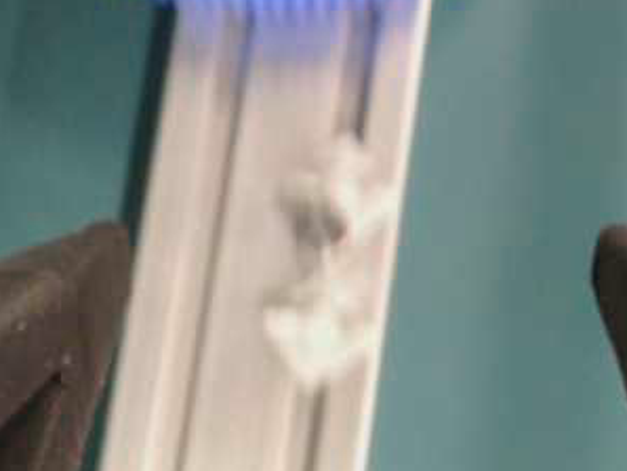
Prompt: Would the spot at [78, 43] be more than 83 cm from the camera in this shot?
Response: no

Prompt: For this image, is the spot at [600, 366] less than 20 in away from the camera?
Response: yes

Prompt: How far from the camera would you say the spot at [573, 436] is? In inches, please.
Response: 13.6 in

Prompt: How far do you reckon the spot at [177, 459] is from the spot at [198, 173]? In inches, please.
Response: 2.7 in

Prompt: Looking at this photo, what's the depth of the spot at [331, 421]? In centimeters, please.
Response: 32.8 cm

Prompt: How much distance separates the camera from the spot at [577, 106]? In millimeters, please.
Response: 356 mm

